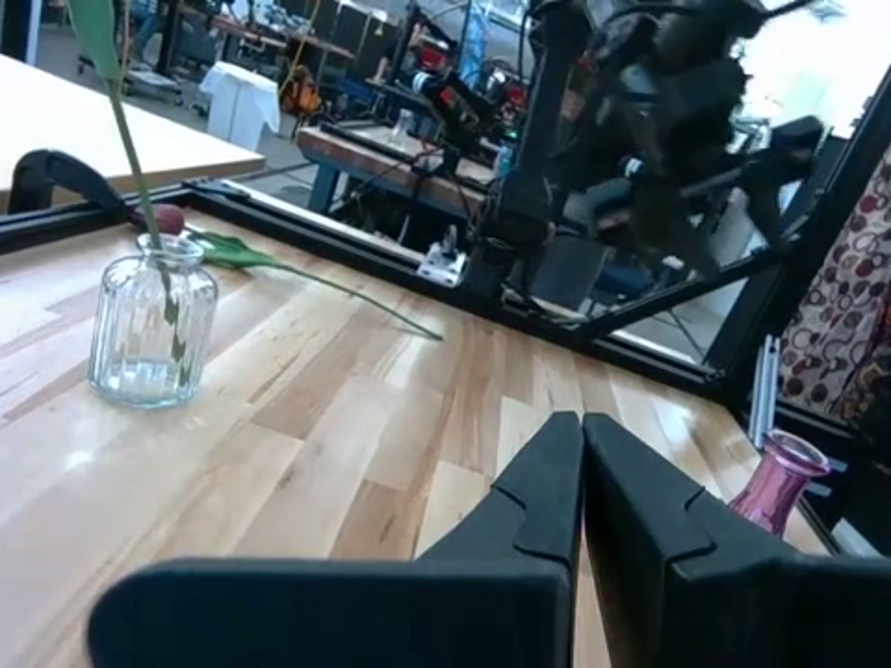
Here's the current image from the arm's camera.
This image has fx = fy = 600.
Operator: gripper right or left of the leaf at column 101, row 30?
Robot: right
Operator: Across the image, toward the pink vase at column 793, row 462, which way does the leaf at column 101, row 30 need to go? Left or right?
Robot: right
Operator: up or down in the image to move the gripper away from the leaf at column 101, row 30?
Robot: down
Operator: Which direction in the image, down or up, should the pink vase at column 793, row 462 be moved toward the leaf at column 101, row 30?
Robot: up
